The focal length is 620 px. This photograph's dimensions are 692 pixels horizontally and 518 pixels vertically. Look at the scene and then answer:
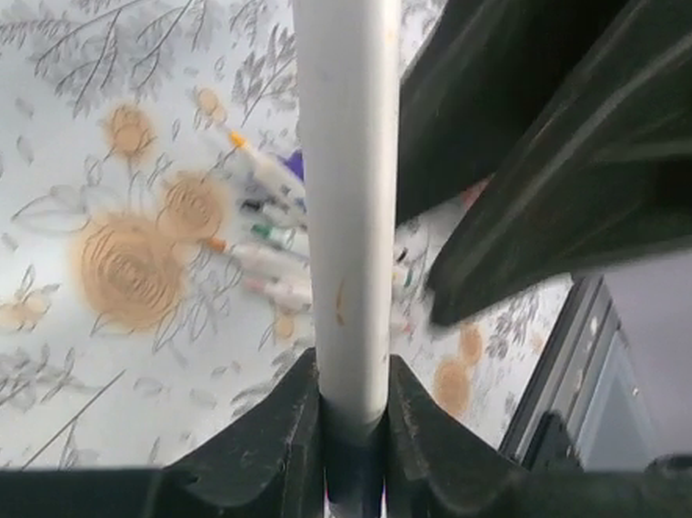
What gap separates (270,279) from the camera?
10.97 inches

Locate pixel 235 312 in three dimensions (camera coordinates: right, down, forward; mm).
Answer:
(-47, 23, 265)

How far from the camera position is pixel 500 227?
0.09m

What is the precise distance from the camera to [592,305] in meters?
0.59

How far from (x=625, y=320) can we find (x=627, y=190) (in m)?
0.55

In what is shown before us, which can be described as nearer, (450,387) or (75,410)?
(75,410)

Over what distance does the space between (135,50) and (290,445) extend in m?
0.22

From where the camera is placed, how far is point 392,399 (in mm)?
108

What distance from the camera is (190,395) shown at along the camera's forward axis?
24.0 centimetres

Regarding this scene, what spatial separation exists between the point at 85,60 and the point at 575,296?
18.23 inches

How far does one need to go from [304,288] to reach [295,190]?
45mm

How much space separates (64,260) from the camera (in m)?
0.21

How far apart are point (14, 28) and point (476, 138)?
18.3 centimetres

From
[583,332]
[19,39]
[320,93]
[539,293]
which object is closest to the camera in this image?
[320,93]

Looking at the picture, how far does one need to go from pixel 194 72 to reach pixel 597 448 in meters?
0.46

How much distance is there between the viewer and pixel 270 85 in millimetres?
310

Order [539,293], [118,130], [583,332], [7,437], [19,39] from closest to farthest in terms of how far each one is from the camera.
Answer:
[7,437], [19,39], [118,130], [539,293], [583,332]

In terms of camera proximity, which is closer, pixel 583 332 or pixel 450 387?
pixel 450 387

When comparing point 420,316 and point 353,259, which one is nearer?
point 353,259

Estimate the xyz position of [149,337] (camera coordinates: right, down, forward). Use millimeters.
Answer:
(-74, 30, 233)

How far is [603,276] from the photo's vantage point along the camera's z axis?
0.61m

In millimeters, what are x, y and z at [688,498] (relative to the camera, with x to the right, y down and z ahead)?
(19, 13, 32)

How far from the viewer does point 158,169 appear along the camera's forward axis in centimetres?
25.1
